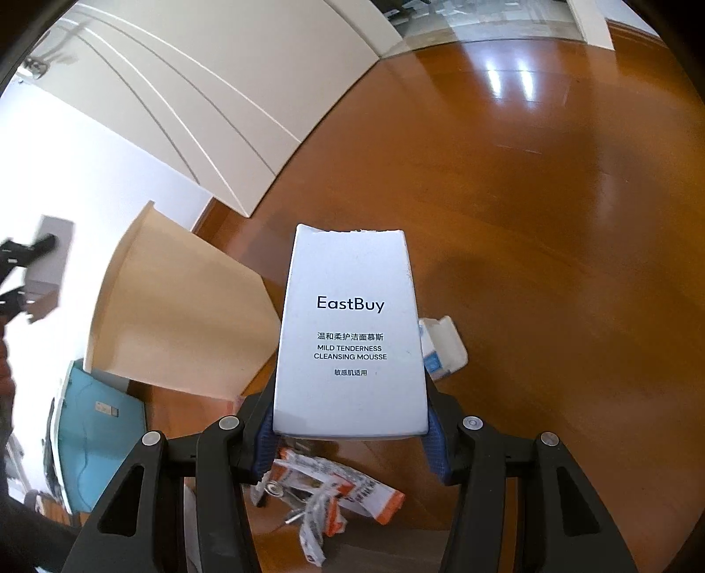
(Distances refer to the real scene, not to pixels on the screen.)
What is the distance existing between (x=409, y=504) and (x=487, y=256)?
233mm

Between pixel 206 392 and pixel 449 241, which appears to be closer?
pixel 449 241

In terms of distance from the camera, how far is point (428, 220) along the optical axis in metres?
0.289

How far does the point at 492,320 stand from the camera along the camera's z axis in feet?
0.669

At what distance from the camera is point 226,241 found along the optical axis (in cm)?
74.4

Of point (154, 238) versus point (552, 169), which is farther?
point (154, 238)

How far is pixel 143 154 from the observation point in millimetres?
595

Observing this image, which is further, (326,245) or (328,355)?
(326,245)

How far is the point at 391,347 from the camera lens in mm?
100

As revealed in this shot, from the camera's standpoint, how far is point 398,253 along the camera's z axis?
123 mm

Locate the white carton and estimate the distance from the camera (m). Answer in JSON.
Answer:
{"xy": [350, 335], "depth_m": 0.101}

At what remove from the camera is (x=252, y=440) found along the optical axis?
7.0 cm

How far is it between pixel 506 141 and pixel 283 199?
48.4 cm

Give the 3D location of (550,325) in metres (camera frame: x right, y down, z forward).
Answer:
(0.157, 0.018, 0.169)

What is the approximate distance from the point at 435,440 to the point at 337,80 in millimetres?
941

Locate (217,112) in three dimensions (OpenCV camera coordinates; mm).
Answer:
(-332, -480, 498)

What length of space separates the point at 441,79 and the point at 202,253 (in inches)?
22.58

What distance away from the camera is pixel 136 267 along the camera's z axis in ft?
0.725
